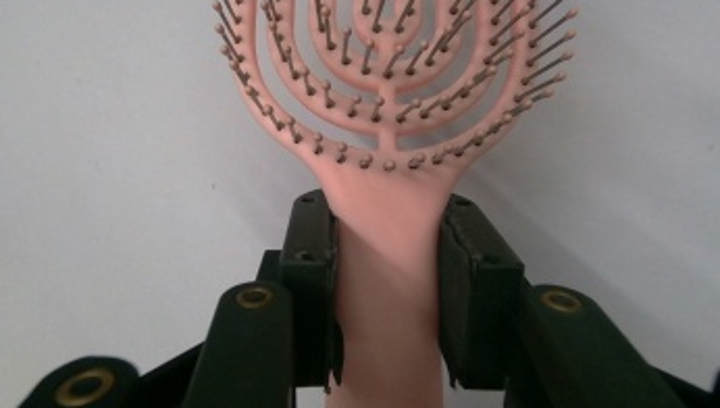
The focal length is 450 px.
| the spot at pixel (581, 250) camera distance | 0.137 meters |
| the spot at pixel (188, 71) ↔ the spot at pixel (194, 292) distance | 0.085 meters |
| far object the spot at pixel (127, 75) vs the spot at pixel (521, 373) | The spot at pixel (127, 75) |
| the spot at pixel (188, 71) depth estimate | 0.171 meters |
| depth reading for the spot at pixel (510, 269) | 0.071 meters |
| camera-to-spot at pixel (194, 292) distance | 0.148 meters |
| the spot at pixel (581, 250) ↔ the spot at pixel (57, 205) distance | 0.182 meters |
